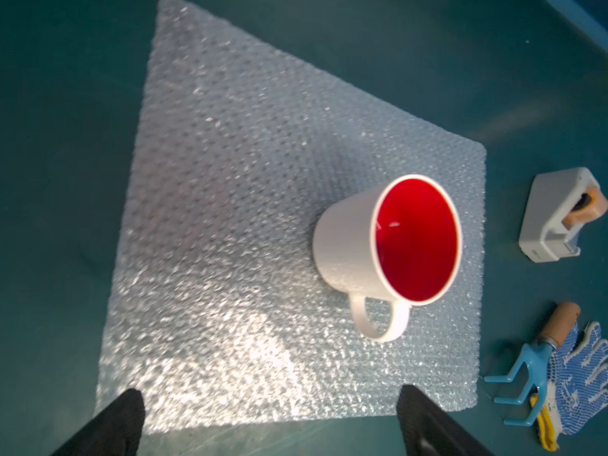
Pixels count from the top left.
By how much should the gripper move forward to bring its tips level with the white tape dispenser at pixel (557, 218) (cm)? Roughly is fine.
I'd say 23 centimetres.

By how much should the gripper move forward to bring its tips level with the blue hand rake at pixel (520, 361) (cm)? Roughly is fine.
I'd say 15 centimetres.

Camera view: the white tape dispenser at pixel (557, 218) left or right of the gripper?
Pretty sure it's right.

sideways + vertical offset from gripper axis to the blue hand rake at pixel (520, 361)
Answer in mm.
Aligning the claw with the blue hand rake at pixel (520, 361) in the gripper frame takes 300 millimetres to the right and 181 millimetres down.

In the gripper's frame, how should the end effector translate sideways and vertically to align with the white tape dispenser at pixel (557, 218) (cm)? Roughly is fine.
Shift 36 centimetres to the right and 4 centimetres down.

